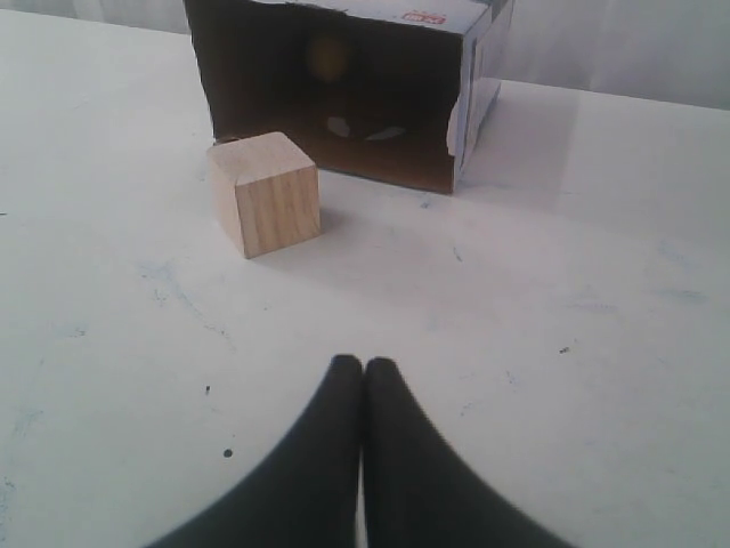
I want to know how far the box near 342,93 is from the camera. Its depth is about 45.9 centimeters.
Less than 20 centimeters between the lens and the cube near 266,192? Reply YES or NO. NO
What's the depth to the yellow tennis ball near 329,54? That's 44.3 centimeters.
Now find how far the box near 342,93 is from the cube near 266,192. Looks like 13.1 centimeters.
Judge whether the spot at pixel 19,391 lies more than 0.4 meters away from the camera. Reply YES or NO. NO
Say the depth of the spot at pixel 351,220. 43.9 centimeters or so.
